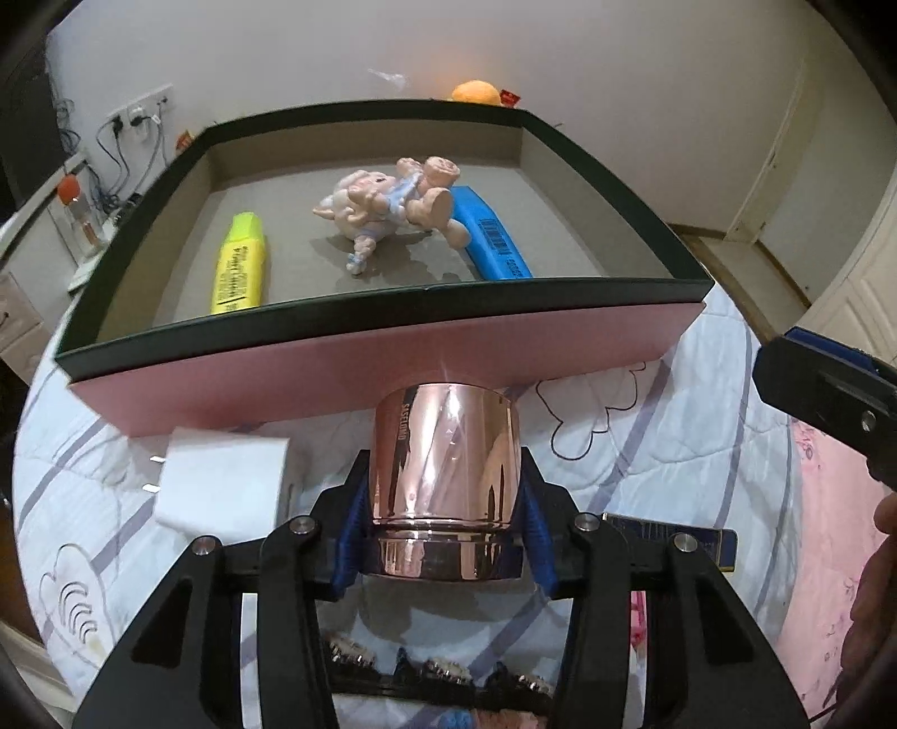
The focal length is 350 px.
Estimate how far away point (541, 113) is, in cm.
97.9
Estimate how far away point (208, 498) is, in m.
0.087
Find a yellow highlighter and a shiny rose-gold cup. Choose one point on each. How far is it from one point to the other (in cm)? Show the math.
Yellow highlighter: at (241, 259), depth ≈ 14.8 cm
Shiny rose-gold cup: at (443, 479), depth ≈ 8.2 cm
Difference across the image ≈ 13.1 cm
Depth difference = 14.8 − 8.2 = 6.6 cm
Straight-line distance = √(difference across the image² + depth difference²) = √(13.1² + 6.6²) = 14.7 cm
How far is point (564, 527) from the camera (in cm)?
7.5
